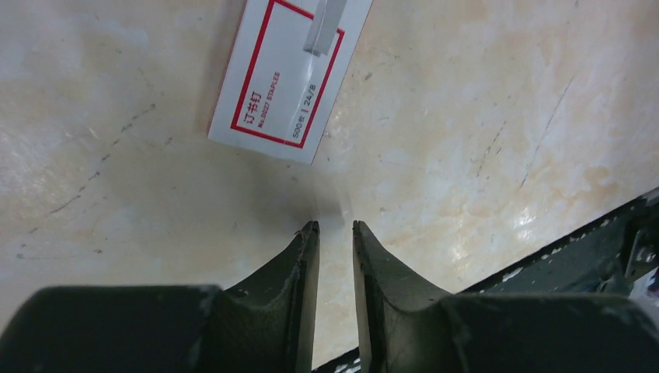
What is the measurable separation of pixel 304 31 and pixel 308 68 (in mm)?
13

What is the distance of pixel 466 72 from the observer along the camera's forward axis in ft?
0.504

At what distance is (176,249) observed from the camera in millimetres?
131

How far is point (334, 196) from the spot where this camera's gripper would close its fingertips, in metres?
0.015

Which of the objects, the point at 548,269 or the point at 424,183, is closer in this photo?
the point at 424,183

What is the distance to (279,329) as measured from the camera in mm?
71

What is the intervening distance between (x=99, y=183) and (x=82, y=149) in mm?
12

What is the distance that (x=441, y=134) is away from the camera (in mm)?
162

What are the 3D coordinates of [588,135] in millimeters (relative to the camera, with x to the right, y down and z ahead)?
(160, -32, 209)

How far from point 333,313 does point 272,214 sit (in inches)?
2.85

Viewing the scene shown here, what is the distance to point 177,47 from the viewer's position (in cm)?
10.6

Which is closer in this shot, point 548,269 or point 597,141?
point 597,141

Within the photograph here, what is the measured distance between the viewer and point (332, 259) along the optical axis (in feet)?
0.541

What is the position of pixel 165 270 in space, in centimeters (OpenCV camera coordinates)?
(-6.7, 3.3, 13.3)

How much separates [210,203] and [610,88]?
23.5cm

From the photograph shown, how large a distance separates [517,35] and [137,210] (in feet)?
0.592

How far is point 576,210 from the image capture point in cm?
23.7

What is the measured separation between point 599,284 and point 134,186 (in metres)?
0.352

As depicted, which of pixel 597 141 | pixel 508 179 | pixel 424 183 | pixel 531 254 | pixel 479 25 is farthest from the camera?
pixel 531 254

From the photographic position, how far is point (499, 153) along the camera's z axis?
18.3 centimetres

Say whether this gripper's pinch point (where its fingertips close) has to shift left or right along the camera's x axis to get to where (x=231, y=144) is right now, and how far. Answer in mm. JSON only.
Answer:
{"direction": "left", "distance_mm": 38}

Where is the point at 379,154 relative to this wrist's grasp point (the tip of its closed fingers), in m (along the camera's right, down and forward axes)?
(0.020, -0.034, 0.003)

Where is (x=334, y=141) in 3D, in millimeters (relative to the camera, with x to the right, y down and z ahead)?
(0, -19, 140)

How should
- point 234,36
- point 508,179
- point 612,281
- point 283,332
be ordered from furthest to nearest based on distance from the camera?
point 612,281 → point 508,179 → point 234,36 → point 283,332

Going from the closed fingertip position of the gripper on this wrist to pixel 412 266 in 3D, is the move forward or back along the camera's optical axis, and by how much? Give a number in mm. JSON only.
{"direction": "forward", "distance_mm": 41}

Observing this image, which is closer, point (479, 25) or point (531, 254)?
point (479, 25)

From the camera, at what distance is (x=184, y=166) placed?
0.120 metres
